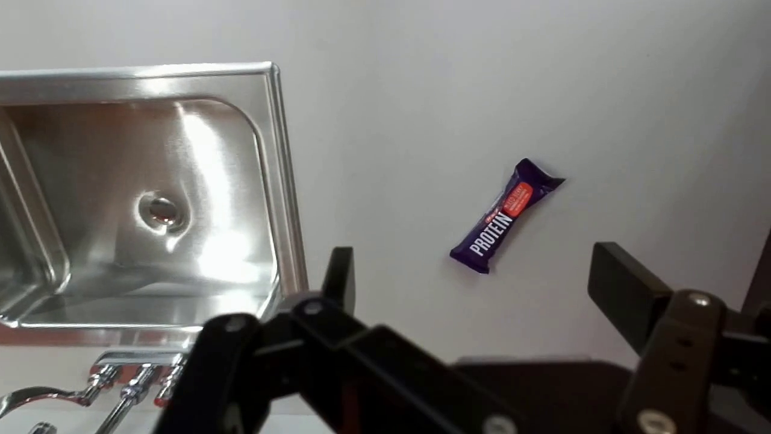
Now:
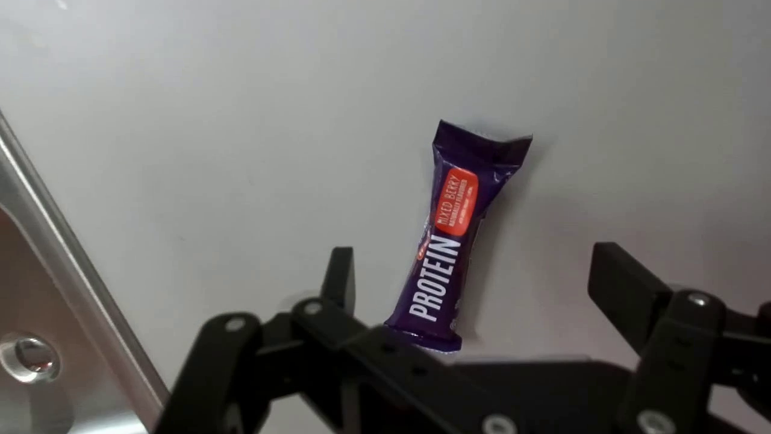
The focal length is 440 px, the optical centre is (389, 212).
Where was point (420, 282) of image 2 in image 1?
[482, 234]
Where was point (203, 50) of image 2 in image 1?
[411, 80]
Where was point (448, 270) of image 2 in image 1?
[500, 231]
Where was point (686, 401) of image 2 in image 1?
on the gripper
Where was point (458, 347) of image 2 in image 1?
[487, 272]
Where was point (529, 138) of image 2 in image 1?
[564, 178]
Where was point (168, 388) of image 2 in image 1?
[304, 256]
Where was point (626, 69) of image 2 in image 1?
[619, 157]
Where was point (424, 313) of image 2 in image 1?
[477, 250]
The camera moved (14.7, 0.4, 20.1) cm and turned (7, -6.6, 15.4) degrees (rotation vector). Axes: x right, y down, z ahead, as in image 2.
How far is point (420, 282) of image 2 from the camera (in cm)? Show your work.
Same point in image 1: (482, 234)
Lens distortion: small
Without the rotation = (482, 234) rotated by (-7, 6.6, -15.4) degrees = (547, 256)
Parallax in x = 547 − 420 = 127 px
Pixels from centre = 547 − 389 = 158 px
Depth = (focal length × move right − pixels from centre × move ahead) ÷ parallax = (440 × 14.7 − 158 × 20.1) ÷ 127 = (6468 − 3175.8) ÷ 127 = 3292.2 ÷ 127 = 25.9 cm
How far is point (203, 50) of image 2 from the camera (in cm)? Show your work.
Same point in image 1: (411, 80)
Lens distortion: small
Without the rotation = (411, 80) rotated by (-7, 6.6, -15.4) degrees = (432, 128)
Parallax in x = 432 − 203 = 229 px
Pixels from centre = 432 − 389 = 43 px
Depth = (focal length × move right − pixels from centre × move ahead) ÷ parallax = (440 × 14.7 − 43 × 20.1) ÷ 229 = (6468 − 864.3) ÷ 229 = 5603.7 ÷ 229 = 24.5 cm
